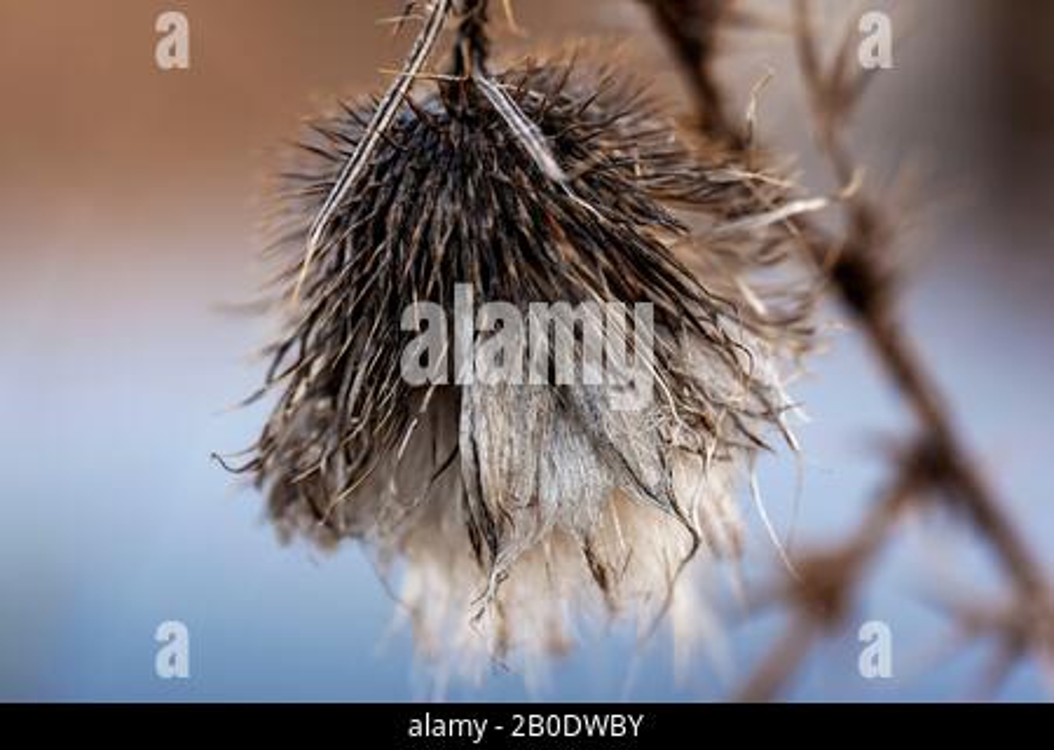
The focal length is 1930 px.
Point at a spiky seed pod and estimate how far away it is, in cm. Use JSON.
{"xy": [523, 451], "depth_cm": 12.7}
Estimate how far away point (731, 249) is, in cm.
14.0
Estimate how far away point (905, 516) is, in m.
0.19
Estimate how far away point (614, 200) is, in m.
0.13
